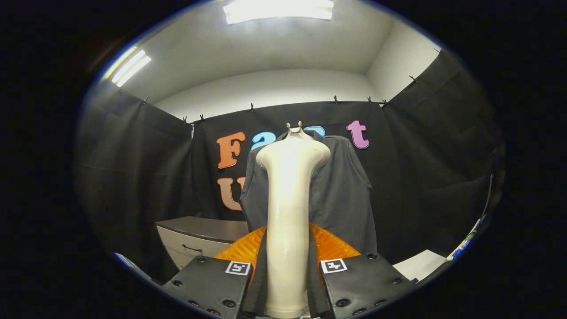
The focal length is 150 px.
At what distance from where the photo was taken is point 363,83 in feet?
6.362

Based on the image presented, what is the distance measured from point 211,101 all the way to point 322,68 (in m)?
2.045

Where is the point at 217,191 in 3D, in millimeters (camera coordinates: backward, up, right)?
(-1111, -248, -586)

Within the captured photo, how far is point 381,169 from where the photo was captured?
3.354 feet

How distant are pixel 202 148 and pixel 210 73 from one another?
6.027ft

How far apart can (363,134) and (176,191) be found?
165.4 cm

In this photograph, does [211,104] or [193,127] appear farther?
[211,104]

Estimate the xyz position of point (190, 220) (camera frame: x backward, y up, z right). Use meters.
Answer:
(-0.630, -0.355, -0.544)

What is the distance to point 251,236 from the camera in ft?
0.356

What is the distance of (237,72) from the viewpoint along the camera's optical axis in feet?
6.333

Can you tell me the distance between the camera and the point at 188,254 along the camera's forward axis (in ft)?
1.353

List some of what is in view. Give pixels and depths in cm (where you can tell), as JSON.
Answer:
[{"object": "hanger", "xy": [290, 161]}, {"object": "grey cabinet", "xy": [195, 239], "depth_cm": 42.5}, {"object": "garment steamer", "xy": [289, 212], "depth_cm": 11.0}, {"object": "dark jacket", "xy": [341, 195], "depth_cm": 43.3}]

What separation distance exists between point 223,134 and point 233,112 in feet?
0.932

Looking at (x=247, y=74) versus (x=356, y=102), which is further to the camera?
(x=247, y=74)

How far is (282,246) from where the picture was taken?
0.296 feet

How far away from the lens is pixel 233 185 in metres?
1.107

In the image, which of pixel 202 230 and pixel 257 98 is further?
pixel 257 98

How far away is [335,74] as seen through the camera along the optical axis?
1997 mm
